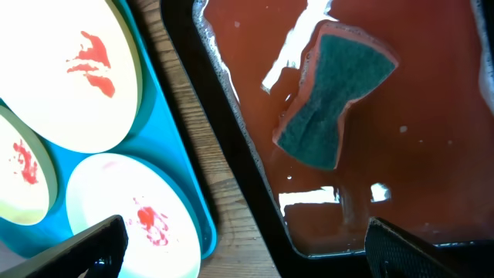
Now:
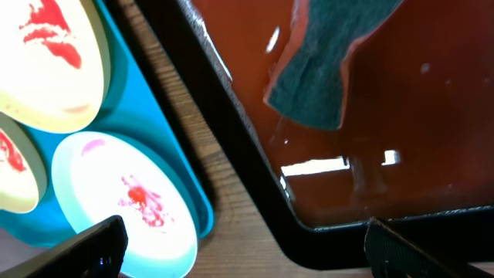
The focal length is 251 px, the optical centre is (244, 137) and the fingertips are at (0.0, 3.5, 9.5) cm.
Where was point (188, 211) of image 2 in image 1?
[195, 231]
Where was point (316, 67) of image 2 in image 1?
[319, 120]
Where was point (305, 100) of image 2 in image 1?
[308, 145]
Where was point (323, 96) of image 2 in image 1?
[323, 143]
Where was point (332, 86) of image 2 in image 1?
[330, 136]
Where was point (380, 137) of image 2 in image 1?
[369, 178]
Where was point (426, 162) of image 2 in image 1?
[407, 202]
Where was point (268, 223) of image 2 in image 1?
[267, 244]
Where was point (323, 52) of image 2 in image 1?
[325, 110]
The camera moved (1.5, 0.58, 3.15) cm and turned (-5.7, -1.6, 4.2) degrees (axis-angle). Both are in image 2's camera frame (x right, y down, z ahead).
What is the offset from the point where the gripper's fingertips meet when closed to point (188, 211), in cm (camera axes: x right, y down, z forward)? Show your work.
Same point in image 1: (195, 231)
Lens distortion: small
With the camera's turn undone = (195, 231) rotated by (5.7, 1.6, -4.2) degrees = (210, 206)
Shift in x = 210 - 188 = 22 px
Pixels from centre = 210 - 244 = -34 px
Depth = (focal length × move right - pixels from centre × move ahead) / shift = (251 × 1.5 - (-34) × 3.15) / 22 = (376.5 - (-107.1)) / 22 = 483.6 / 22 = 22.0 cm
Right of the camera = (x - centre x) × depth / focal length = (188 - 244) × 22.0 / 251 = -4.9 cm
Down from the camera = (y - centre y) × depth / focal length = (211 - 137) × 22.0 / 251 = 6.5 cm
From the fingertips = (right, down, depth) - fingertips = (-4.9, 6.5, 22.0) - (0.0, 3.5, 9.5) = (-4.9, 3.0, 12.5) cm
Is that point where the fingertips would close? no
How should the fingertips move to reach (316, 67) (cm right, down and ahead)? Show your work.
Same point in image 1: (319, 120)
Lens distortion: small
With the camera's turn undone = (319, 120) rotated by (5.7, 1.6, -4.2) degrees = (325, 89)
Shift in y = 89 - 67 = 22 px
Pixels from centre = 89 - 137 = -48 px
Depth = (focal length × move down - pixels from centre × move ahead) / shift = (251 × 0.58 - (-48) × 3.15) / 22 = (145.58 - (-151.2)) / 22 = 296.78 / 22 = 13.5 cm
Right of the camera = (x - centre x) × depth / focal length = (316 - 244) × 13.5 / 251 = 3.9 cm
Down from the camera = (y - centre y) × depth / focal length = (67 - 137) × 13.5 / 251 = -3.8 cm
From the fingertips = (right, down, depth) - fingertips = (3.9, -3.8, 13.5) - (0.0, 3.5, 9.5) = (3.9, -7.3, 4.0) cm
Is that point where the fingertips would close? no
